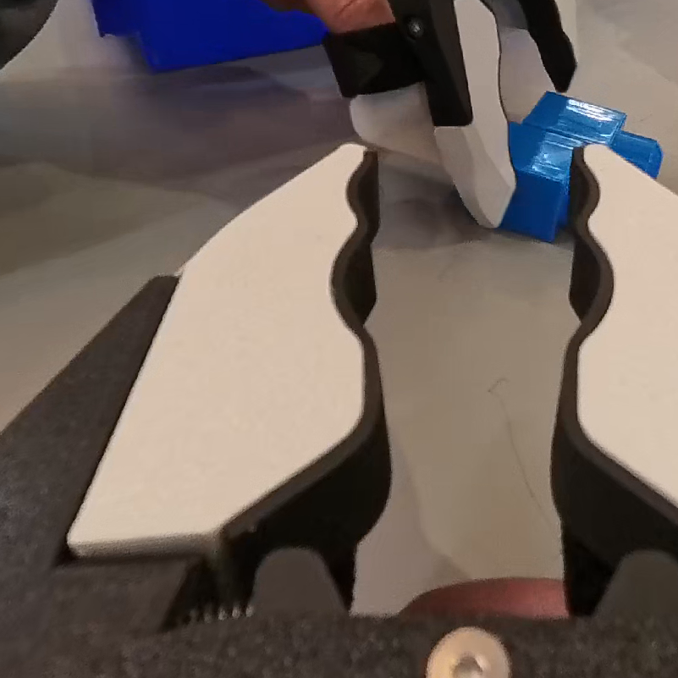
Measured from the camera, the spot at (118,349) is 0.089 m away.
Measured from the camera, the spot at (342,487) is 0.075 m away.
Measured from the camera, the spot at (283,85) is 0.347 m away.
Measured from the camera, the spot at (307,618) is 0.061 m away.
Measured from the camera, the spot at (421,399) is 0.219 m away.
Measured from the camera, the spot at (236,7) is 0.340 m away.
